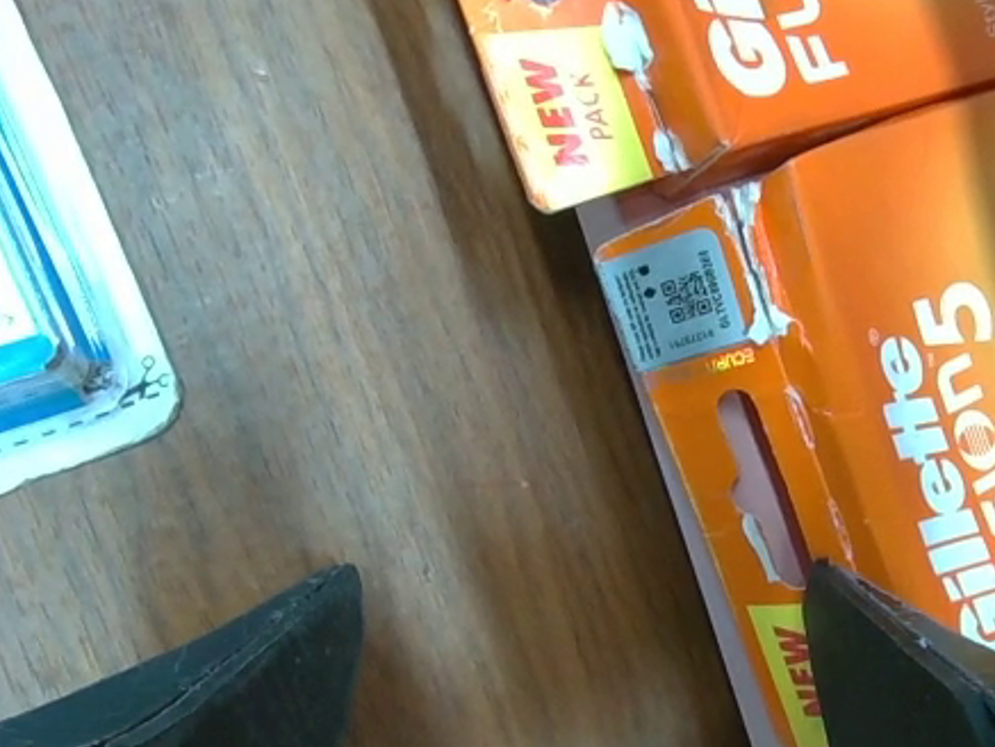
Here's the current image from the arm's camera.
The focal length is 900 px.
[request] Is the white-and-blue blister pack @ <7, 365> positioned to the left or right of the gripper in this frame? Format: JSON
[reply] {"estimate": "left"}
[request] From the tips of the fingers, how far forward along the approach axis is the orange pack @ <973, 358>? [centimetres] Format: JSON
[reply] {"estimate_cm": 3.0}
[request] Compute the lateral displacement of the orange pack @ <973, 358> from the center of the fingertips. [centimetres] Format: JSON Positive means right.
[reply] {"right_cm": 6.6}
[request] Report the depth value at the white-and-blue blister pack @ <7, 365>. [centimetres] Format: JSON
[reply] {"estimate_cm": 12.7}
